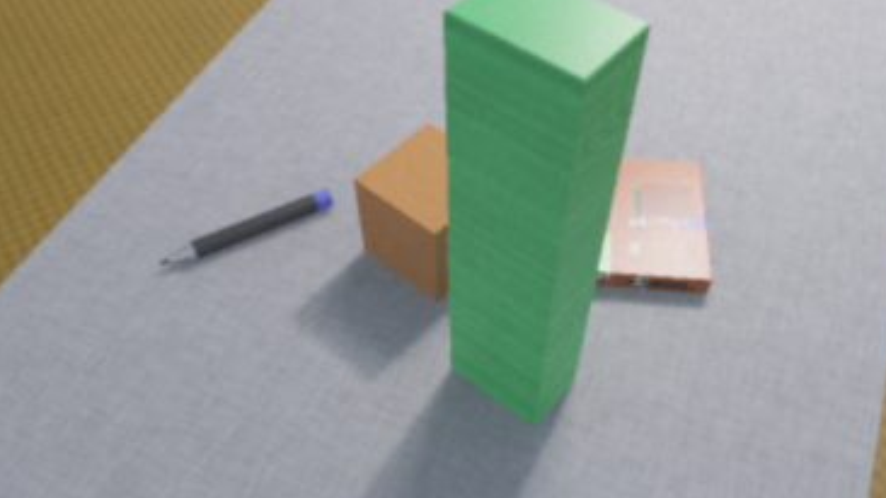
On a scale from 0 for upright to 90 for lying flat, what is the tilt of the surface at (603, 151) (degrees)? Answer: 0
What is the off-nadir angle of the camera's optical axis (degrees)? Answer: 40
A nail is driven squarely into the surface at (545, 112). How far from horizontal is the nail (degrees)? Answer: 0
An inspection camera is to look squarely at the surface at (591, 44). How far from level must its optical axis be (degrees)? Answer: 90
